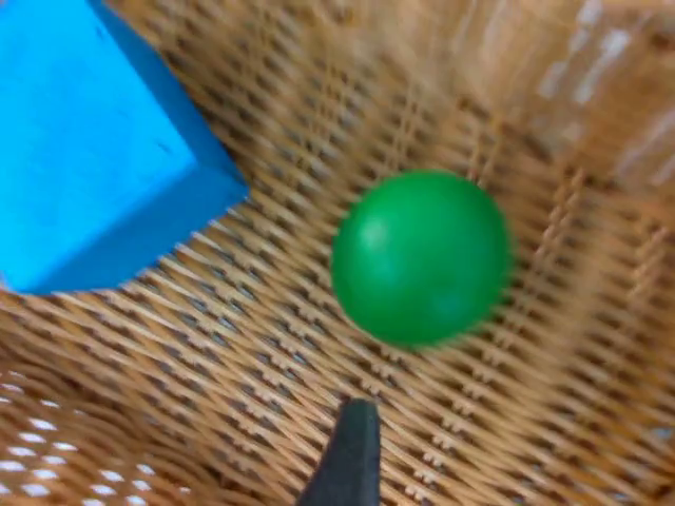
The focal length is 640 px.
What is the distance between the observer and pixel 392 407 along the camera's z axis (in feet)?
0.637

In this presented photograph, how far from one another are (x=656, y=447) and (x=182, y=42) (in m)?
0.184

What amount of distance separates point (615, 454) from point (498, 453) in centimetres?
3.3

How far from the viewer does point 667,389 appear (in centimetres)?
18.6

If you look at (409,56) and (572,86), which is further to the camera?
(409,56)

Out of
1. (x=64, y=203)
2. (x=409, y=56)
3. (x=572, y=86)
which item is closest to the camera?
(x=64, y=203)

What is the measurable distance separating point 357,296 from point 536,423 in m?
0.067

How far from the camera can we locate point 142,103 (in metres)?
0.138

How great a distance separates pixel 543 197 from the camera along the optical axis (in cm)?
18.8

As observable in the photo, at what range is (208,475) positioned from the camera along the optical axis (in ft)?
0.646

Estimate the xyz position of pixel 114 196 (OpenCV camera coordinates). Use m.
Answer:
(-0.048, -0.016, 0.139)

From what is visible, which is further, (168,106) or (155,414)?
(155,414)

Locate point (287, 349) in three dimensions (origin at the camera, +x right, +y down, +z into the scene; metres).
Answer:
(-0.015, 0.024, 0.196)

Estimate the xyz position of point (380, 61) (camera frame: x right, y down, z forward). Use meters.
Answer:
(0.013, -0.061, 0.188)

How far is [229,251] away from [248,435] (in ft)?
0.187

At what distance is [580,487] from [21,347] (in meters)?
0.174

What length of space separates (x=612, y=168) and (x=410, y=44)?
66mm

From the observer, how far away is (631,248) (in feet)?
0.612

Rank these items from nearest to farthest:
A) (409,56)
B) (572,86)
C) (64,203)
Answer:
1. (64,203)
2. (572,86)
3. (409,56)

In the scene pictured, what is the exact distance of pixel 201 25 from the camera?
19.7 centimetres

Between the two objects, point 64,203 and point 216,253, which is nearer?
point 64,203

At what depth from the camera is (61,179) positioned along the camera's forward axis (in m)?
0.140

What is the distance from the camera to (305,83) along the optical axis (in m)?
0.193
